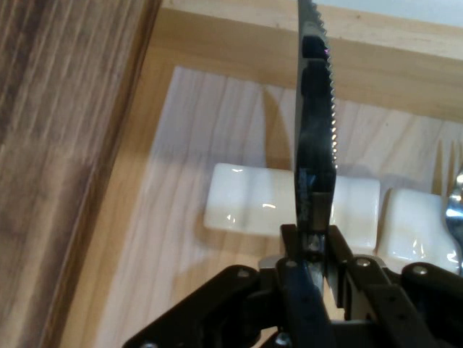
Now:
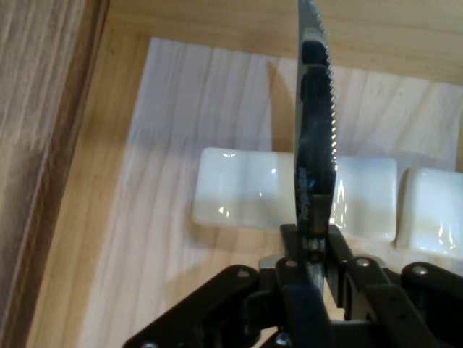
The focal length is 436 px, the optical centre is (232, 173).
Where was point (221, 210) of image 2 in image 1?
[228, 217]
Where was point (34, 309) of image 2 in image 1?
[76, 292]
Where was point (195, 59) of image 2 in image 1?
[212, 85]
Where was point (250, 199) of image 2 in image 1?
[254, 209]
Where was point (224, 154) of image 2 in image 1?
[233, 169]
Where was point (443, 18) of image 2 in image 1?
[417, 69]
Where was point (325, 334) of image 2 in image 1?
on the gripper
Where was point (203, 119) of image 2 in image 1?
[216, 138]
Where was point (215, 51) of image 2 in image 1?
[229, 81]
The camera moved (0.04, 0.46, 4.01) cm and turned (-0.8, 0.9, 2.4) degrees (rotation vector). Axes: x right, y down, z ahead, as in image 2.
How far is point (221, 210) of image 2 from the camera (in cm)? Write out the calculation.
Match in image 1: (228, 217)
Lens distortion: small
Without the rotation = (228, 217) rotated by (0.8, -0.9, -2.4) degrees = (223, 211)
Disparity in x = 223 - 221 = 2 px, too small to triangulate
Depth ~ 23.4 cm
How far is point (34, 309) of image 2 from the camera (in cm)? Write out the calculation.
Match in image 1: (76, 292)
Lens distortion: small
Without the rotation = (76, 292) rotated by (0.8, -0.9, -2.4) degrees = (74, 293)
Disparity in x = 74 - 34 = 40 px
Pixels from centre = 74 - 232 = -158 px
Depth = (focal length * move right - pixels from centre * move ahead) / disparity = (436 * 0.04 - (-158) * 4.01) / 40 = (17.44 - (-633.58)) / 40 = 651.02 / 40 = 16.3 cm
